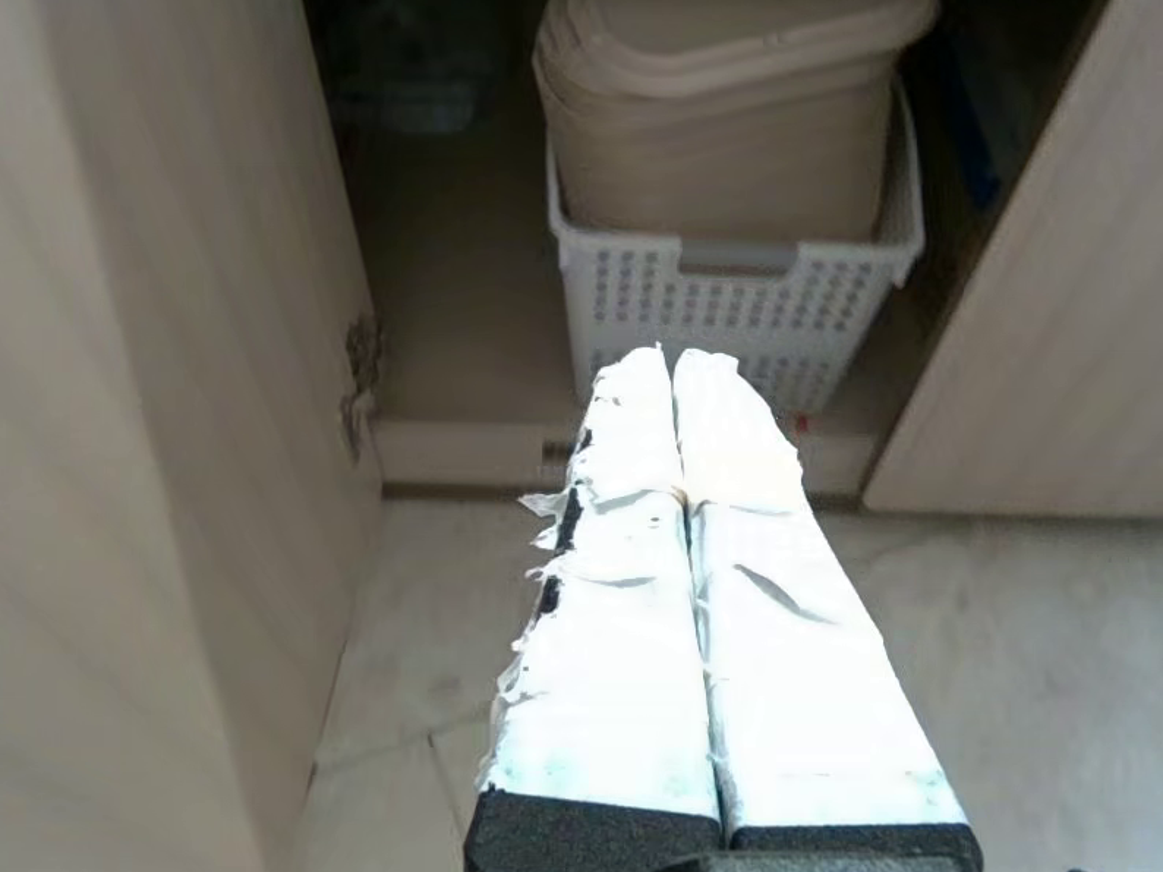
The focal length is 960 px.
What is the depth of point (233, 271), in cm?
46.9
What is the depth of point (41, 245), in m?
0.32
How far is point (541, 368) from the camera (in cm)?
83.1
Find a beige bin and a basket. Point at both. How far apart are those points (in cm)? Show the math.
Beige bin: pixel (722, 37), depth ≈ 56.6 cm
Basket: pixel (774, 304), depth ≈ 69.6 cm
Offset in the image plane ≈ 15.1 cm
Depth offset = 69.6 − 56.6 = 13.0 cm
Total distance = √(offset in the image plane² + depth offset²) = √(15.1² + 13.0²) = 19.9 cm
